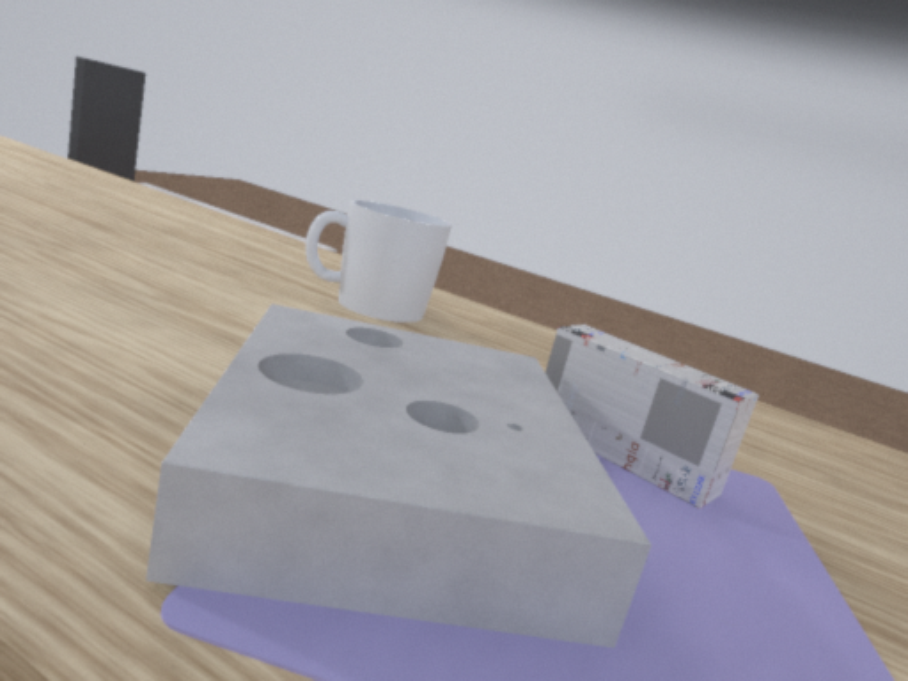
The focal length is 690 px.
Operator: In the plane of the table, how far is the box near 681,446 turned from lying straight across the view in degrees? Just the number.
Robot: 42
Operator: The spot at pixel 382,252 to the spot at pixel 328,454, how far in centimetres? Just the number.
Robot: 34.7
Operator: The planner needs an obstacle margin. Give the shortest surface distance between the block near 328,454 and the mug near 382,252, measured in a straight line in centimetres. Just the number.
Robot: 17.2
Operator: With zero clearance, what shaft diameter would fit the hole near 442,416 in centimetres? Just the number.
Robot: 3.2
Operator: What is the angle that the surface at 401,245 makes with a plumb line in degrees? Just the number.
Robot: 3
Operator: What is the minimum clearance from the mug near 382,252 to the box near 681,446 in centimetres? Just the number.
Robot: 18.1
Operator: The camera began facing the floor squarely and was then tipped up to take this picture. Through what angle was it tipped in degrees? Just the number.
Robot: 75
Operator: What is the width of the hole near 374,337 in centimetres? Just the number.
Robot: 3.2
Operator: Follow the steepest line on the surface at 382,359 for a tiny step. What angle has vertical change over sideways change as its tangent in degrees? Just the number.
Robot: 0
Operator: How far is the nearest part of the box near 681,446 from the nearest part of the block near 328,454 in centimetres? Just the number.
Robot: 1.1
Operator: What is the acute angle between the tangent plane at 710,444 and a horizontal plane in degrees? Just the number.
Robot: 90
